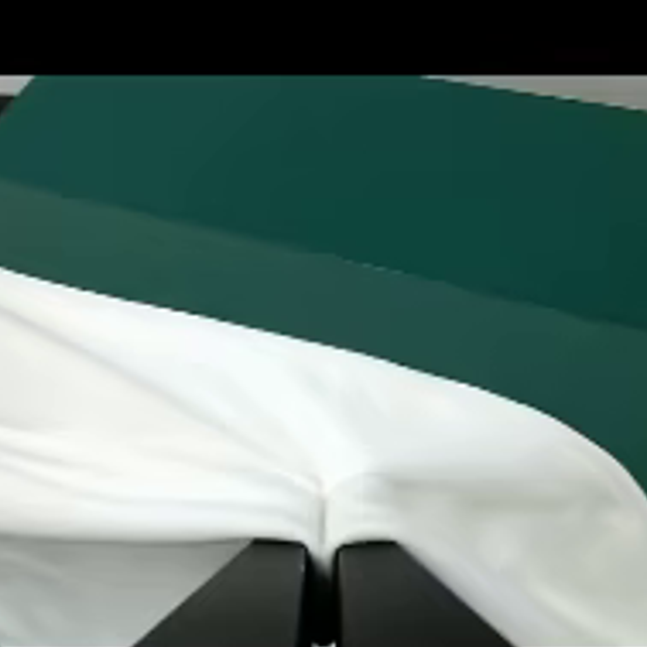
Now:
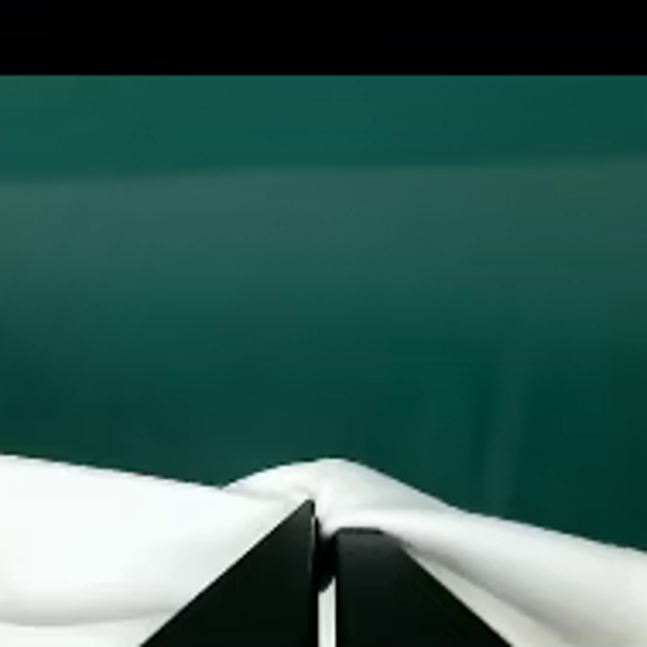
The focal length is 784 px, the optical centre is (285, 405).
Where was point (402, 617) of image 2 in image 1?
on the gripper
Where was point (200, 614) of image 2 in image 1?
on the gripper
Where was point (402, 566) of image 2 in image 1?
on the gripper
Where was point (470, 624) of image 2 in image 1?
on the gripper
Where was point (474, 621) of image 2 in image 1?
on the gripper
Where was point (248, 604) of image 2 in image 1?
on the gripper
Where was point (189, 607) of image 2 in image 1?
on the gripper
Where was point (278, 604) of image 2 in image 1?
on the gripper
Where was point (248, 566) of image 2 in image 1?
on the gripper
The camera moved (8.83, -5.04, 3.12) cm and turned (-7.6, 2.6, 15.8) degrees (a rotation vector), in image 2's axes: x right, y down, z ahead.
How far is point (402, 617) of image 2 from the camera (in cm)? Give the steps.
In image 1: it moves with the camera, so can't triangulate
Depth by eye ≈ 11.1 cm
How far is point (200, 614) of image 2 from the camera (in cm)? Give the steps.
In image 1: it moves with the camera, so can't triangulate
Depth by eye ≈ 11.3 cm
